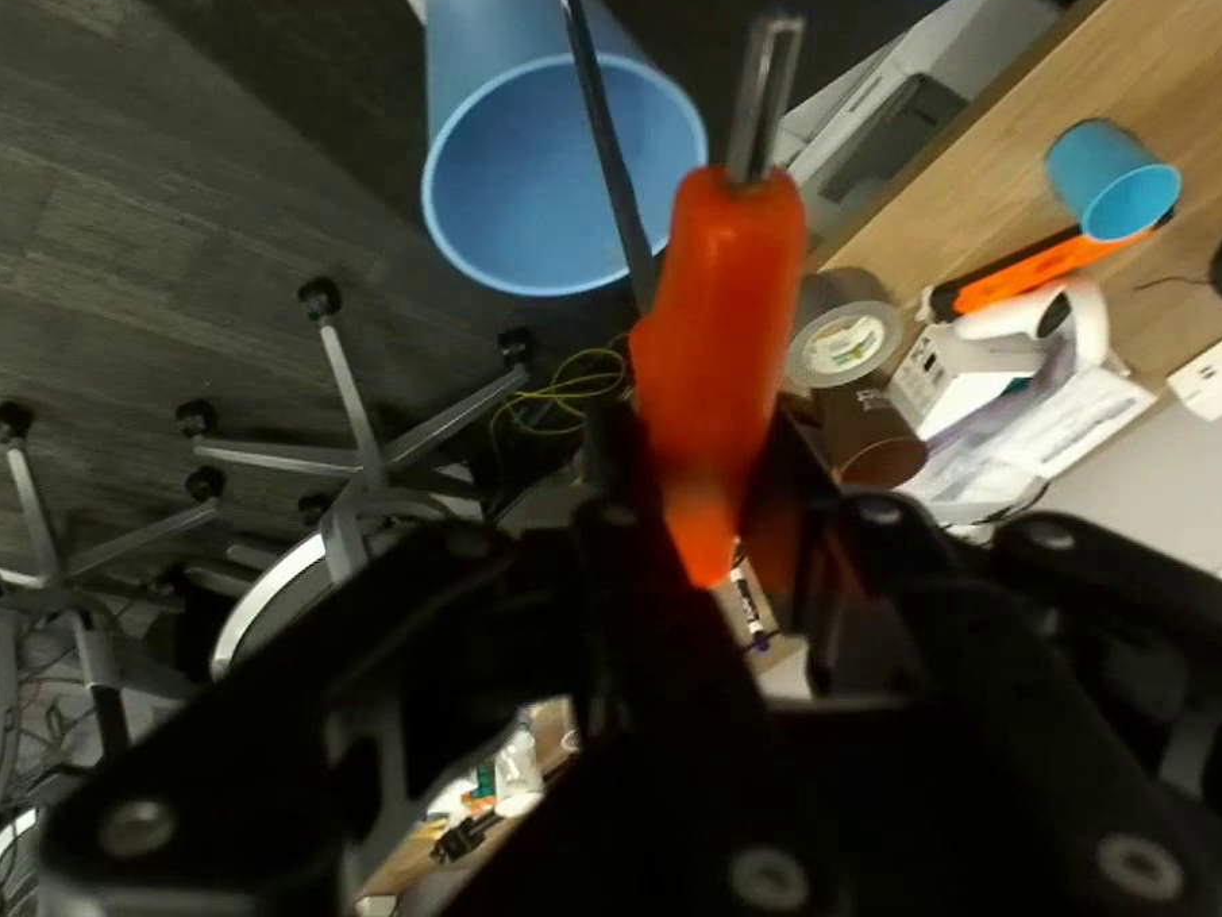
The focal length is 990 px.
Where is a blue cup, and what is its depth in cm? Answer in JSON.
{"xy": [515, 196], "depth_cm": 35.2}
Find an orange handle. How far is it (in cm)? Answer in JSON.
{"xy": [701, 442], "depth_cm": 15.2}
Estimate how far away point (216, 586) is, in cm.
219.9
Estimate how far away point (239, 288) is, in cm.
167.7
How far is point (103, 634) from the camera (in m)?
1.688
